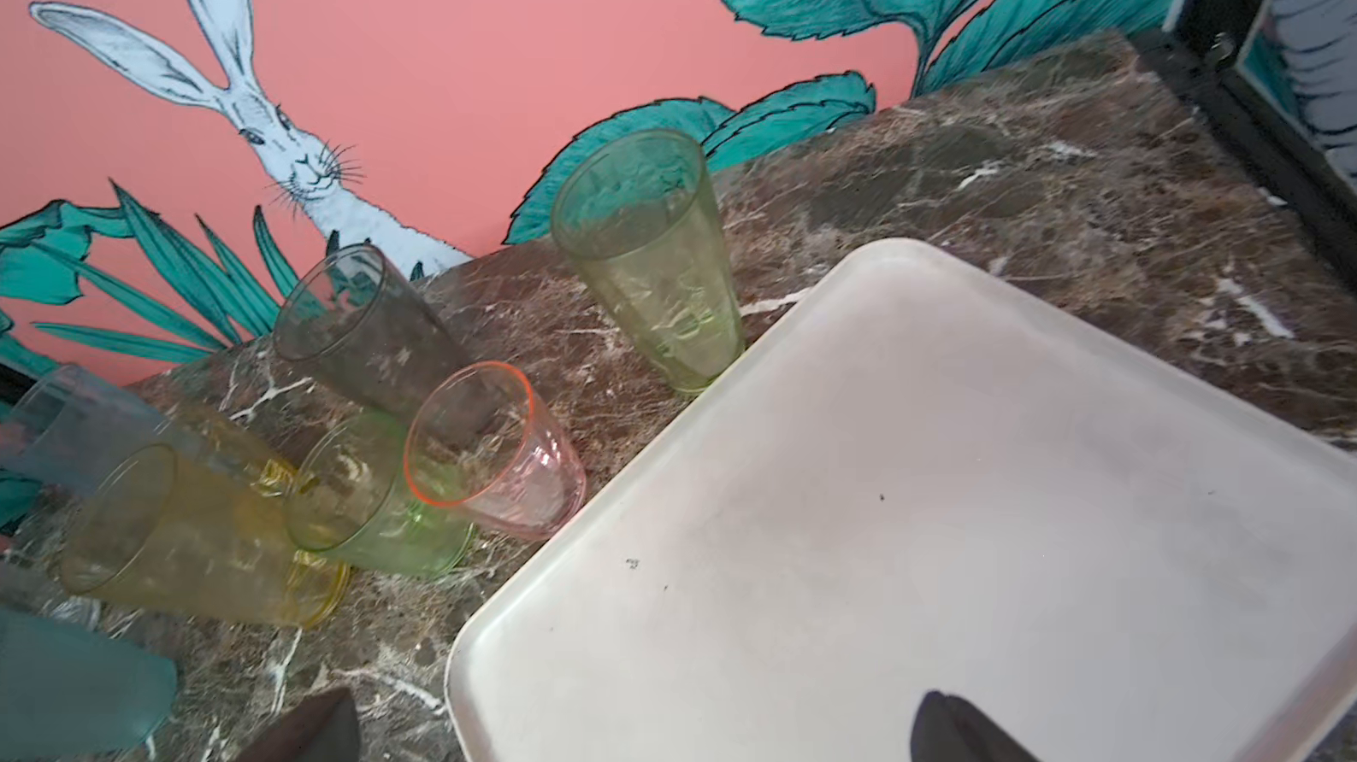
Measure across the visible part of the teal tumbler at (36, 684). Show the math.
Real size ≈ 8.5 cm
Edge pixels: (35, 617), (38, 758)
Apparent size = √((38 − 35)² + (758 − 617)²) = 141 px
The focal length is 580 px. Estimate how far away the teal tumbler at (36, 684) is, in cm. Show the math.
Distance = focal length × real size / apparent size = 580 × 8.5 / 141 = 35.0 cm
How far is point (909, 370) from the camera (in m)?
0.33
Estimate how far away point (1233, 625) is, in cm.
22.9
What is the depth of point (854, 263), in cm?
37.1
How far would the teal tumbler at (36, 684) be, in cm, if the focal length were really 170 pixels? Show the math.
Distance = focal length × real size / apparent size = 170 × 8.5 / 141 = 10.2 cm
